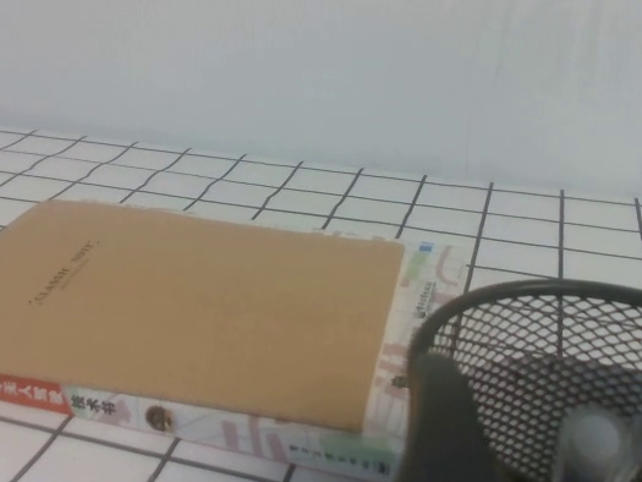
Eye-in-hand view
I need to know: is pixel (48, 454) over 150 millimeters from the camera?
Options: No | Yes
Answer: Yes
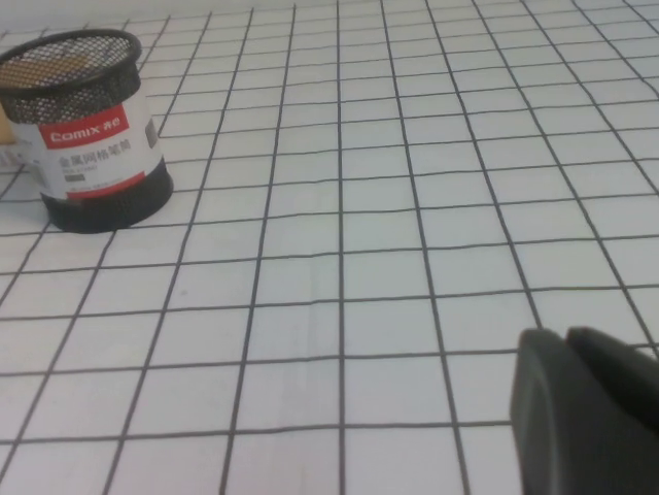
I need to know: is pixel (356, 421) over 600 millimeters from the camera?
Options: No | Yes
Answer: No
